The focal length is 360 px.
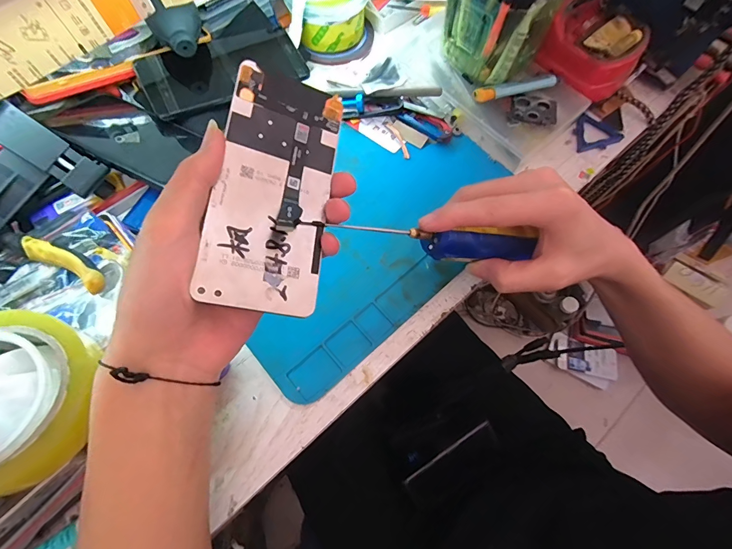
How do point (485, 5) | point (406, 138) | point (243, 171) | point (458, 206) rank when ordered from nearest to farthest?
point (243, 171)
point (458, 206)
point (485, 5)
point (406, 138)

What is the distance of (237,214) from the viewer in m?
0.210

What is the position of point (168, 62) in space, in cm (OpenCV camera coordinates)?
(-20.4, -21.9, 37.3)

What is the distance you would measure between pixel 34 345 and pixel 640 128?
58.6cm

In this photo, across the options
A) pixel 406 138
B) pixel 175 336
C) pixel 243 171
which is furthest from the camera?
pixel 406 138

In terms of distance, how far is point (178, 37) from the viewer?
32.5cm

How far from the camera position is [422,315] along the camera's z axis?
307 millimetres

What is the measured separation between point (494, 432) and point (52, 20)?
541 millimetres

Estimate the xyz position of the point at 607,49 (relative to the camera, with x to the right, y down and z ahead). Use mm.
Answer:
(241, -224, 359)

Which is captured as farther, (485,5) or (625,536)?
(625,536)

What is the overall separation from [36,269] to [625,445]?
139.6cm

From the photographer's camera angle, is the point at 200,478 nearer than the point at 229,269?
No

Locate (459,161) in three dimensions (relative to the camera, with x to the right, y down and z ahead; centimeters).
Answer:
(9.5, -11.5, 36.7)

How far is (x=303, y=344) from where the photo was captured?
29.2 cm

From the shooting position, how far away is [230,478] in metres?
0.256

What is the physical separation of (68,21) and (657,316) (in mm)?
472

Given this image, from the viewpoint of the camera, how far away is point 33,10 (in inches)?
7.43

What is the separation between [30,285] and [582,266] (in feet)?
1.387

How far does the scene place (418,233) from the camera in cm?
25.8

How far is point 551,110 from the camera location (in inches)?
13.92

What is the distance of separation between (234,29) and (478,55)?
10.29 inches

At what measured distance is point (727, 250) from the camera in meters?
1.169

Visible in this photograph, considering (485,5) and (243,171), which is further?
(485,5)
